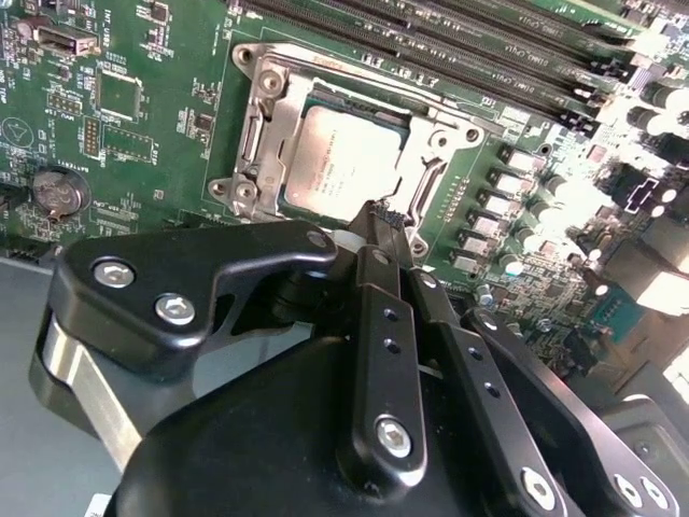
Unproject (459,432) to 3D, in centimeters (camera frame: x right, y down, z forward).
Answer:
(2.2, 3.3, 7.9)

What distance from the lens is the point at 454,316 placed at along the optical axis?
0.372 feet

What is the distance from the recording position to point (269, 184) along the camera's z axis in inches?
7.00

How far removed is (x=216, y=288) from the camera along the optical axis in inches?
3.31

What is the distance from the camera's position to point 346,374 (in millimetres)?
80

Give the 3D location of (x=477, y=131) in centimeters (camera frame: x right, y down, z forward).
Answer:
(5.5, -5.1, 17.3)

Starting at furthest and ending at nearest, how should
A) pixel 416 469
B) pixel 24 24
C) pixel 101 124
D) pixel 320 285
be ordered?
1. pixel 101 124
2. pixel 24 24
3. pixel 320 285
4. pixel 416 469

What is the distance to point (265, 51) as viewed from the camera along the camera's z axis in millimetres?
157

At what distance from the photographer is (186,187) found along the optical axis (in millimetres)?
187

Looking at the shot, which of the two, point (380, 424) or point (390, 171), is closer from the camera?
point (380, 424)

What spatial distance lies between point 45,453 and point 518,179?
7.83 inches

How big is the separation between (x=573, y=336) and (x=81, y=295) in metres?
0.230

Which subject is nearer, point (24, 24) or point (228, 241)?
point (228, 241)

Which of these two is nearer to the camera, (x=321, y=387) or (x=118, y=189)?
(x=321, y=387)

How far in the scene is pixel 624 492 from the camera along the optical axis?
78 mm

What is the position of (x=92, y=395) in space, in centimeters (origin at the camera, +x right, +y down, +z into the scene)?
(-4.1, 2.3, 6.9)

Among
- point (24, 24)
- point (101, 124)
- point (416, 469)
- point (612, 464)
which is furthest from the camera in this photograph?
point (101, 124)

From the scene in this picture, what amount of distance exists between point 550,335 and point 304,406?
19.7cm

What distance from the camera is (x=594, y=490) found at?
8.0cm

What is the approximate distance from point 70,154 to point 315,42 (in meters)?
0.114

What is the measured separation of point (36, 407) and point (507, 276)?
203 millimetres

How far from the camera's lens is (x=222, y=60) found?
16.0 cm
